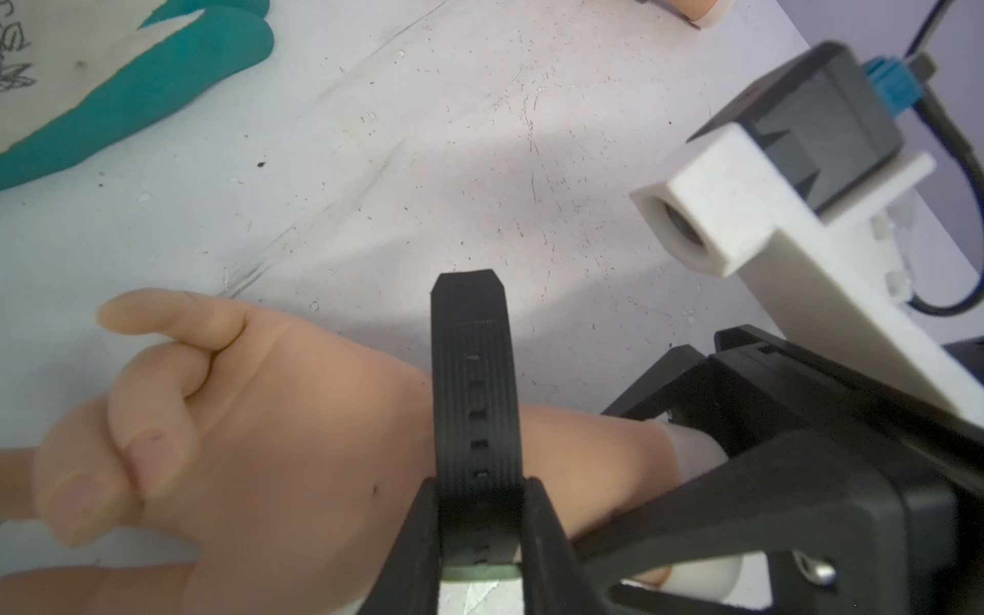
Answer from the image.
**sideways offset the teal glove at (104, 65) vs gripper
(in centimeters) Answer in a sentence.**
In the left-right direction, the teal glove at (104, 65) is displaced from the claw by 16.1 cm left.

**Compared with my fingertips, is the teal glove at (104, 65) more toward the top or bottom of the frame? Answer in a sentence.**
The teal glove at (104, 65) is closer to the top edge than the fingertips.

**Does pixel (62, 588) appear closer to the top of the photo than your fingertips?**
No.

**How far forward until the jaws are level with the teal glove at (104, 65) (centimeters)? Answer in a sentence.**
Looking down the gripper's axis, the fingertips are behind the teal glove at (104, 65) by 11.0 cm.

